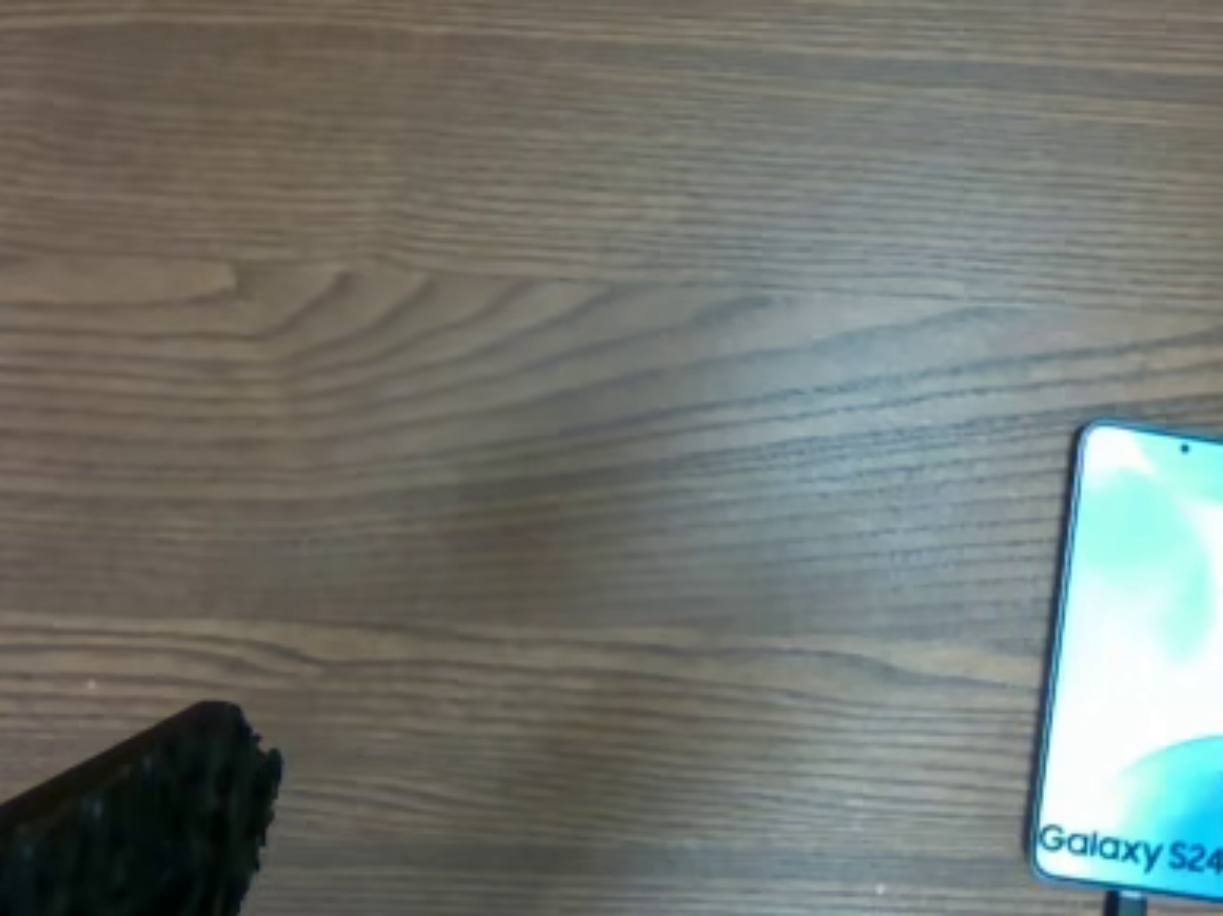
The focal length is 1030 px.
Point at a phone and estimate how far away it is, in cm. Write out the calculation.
Location: (1174, 538)
Endpoints: (1130, 887), (1186, 436)
Apparent span = √((1186 - 1130)² + (887 - 436)²) = 454 px
Actual span ≈ 15.6 cm
Depth = focal length · actual span / apparent span = 1030 · 15.6 / 454 = 35.4 cm
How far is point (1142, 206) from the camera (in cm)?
38.1
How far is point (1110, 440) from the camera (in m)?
0.363
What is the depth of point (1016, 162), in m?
0.380
